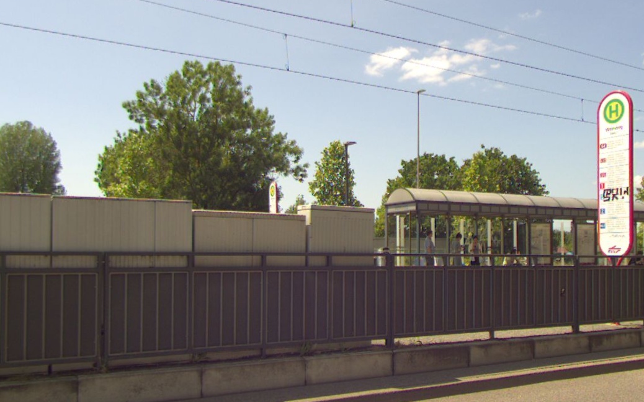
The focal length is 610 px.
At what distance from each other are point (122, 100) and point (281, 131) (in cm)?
1387

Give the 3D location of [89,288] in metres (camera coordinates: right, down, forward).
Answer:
(-1.89, 0.69, 4.98)

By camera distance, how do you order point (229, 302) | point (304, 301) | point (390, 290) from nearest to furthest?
point (229, 302) < point (304, 301) < point (390, 290)

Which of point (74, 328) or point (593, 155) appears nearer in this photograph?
point (74, 328)

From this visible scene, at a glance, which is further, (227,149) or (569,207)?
(227,149)

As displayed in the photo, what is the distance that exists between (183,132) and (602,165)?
43617mm

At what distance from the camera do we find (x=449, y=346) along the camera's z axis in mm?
6540

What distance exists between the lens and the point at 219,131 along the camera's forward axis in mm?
50209

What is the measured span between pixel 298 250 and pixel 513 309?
2924mm

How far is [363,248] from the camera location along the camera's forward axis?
6.28 metres

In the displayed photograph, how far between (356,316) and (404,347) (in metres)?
0.61

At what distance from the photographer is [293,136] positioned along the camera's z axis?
53.4 metres

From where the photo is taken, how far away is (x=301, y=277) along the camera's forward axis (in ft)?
19.3

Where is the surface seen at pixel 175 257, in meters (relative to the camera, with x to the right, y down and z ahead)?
(-1.28, 0.48, 5.39)

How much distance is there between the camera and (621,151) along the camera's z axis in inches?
332

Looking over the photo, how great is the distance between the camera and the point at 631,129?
333 inches

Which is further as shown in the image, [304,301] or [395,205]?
[395,205]

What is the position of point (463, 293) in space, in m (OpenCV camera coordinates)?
(1.61, 1.00, 6.83)

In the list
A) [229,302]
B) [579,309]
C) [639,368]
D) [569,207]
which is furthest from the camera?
[569,207]

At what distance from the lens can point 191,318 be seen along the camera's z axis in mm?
5341

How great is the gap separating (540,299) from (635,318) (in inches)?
89.1

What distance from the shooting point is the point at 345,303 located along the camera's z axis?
20.0 ft

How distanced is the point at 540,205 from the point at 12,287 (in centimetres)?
2092
